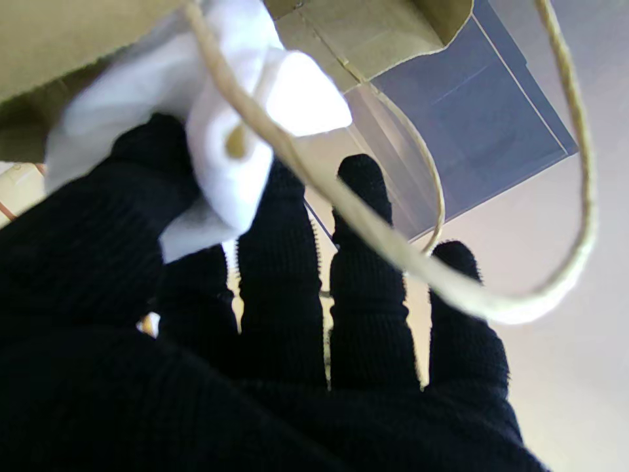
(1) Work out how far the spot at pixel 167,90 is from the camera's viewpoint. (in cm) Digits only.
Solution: 9.6
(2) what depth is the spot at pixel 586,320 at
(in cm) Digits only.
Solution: 50.8
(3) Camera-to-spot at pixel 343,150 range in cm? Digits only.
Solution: 50.9
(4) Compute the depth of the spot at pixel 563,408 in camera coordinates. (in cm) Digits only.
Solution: 51.1
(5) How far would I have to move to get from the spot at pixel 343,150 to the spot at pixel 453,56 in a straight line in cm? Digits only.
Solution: 18.4
